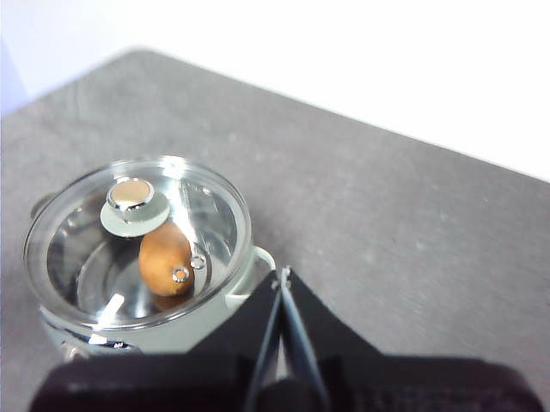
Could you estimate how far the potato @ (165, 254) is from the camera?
444 mm
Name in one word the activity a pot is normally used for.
Cooking
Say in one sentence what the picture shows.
The picture shows a dark gripper near a glass-lidded pot with an orange-brown item inside, on a dark grey surface.
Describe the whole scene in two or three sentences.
A pale pot with a clear glass lid sits on a dark grey surface, and a rounded orange-brown object is visible through the lid. The dark jaws of a gripper reach in from the bottom edge. The background beyond the surface is plain and whitish.
